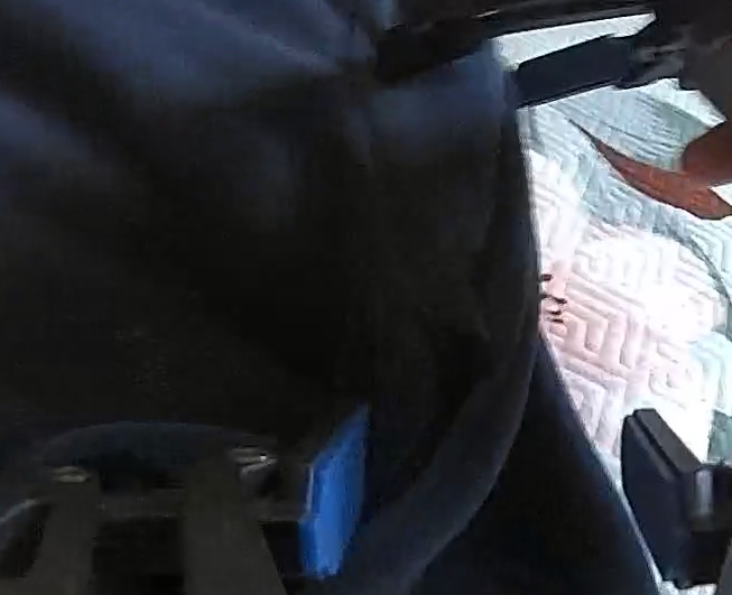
The spot at pixel 702,249 lies at roughly 15.8 inches from the camera.
The spot at pixel 584,256 is more remote from the camera than the spot at pixel 562,73 by 3.0 inches.
The distance from the camera to the spot at pixel 536,146 is 16.8 inches.
Judging by eye, the spot at pixel 658,338 is 13.9 inches from the camera.
